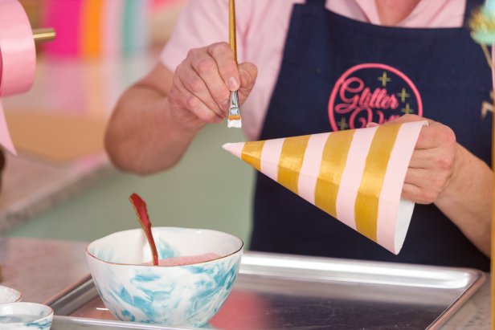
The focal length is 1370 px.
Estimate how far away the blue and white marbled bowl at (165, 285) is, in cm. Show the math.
Edges: (86, 257), (240, 267)
Actual span ≈ 14.1 cm
Span in pixels = √((240 − 86)² + (267 − 257)²) = 154 px
Depth = focal length × actual span ÷ span in pixels = 1370 × 14.1 ÷ 154 = 125.4 cm
